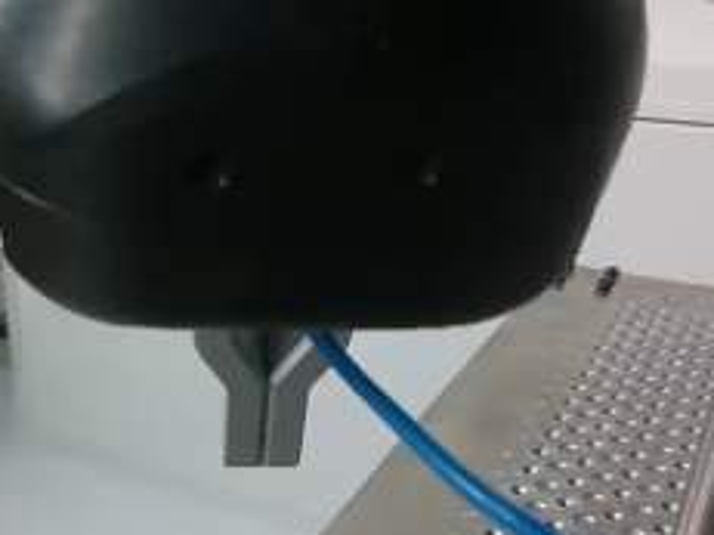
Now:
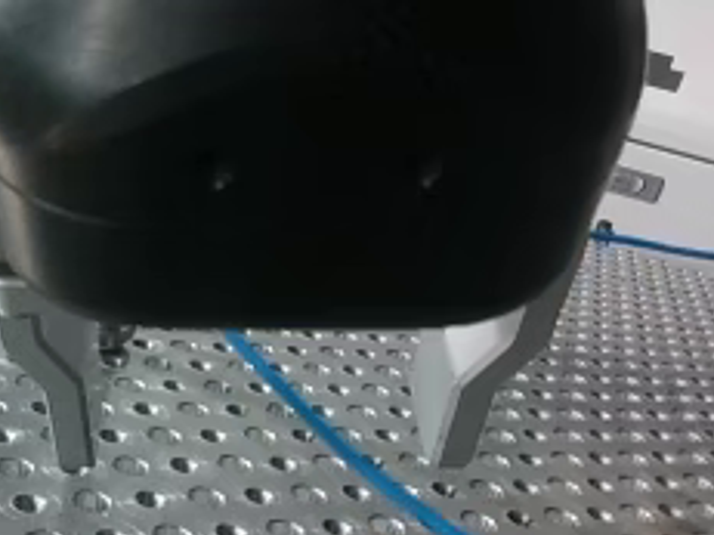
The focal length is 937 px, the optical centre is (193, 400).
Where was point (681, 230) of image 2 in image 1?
out of view
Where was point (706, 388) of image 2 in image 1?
out of view
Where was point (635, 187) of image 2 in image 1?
out of view
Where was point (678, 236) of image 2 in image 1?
out of view
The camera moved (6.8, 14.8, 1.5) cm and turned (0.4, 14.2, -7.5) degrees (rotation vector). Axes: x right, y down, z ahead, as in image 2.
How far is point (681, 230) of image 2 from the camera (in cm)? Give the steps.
In image 1: out of view, so can't triangulate
Depth ≈ 103.9 cm
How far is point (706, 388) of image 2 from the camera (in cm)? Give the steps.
In image 1: out of view, so can't triangulate
Depth ≈ 38.2 cm
